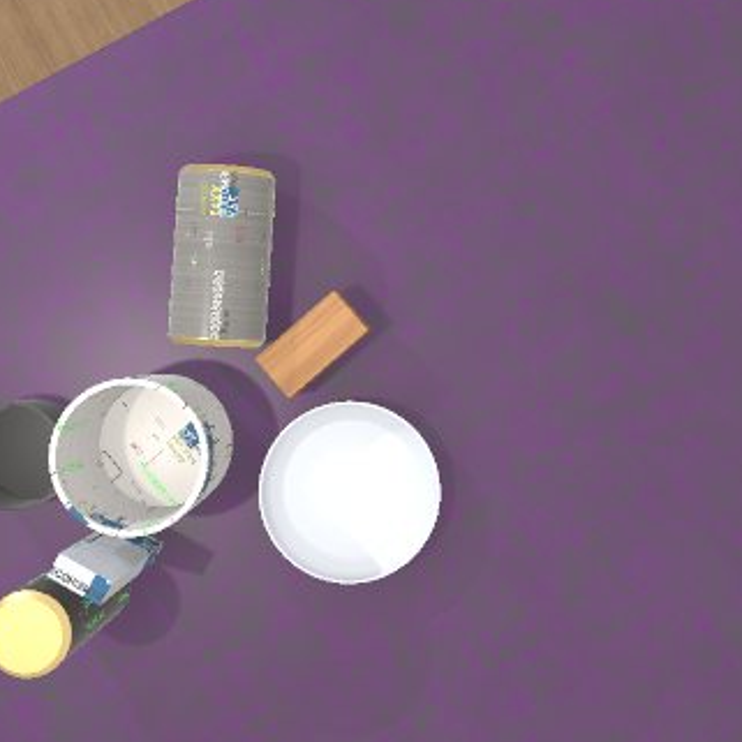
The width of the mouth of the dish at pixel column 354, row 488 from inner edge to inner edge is 12.4cm.
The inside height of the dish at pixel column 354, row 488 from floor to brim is 1.7cm.
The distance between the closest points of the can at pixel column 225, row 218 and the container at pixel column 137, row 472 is 2.4cm.
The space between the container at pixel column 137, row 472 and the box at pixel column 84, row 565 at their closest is 1.2cm.
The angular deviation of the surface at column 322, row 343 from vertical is 90°.
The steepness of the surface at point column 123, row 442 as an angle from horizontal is 0°.
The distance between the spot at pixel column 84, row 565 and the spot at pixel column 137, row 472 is 12.5cm.
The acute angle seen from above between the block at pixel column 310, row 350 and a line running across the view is 41°.
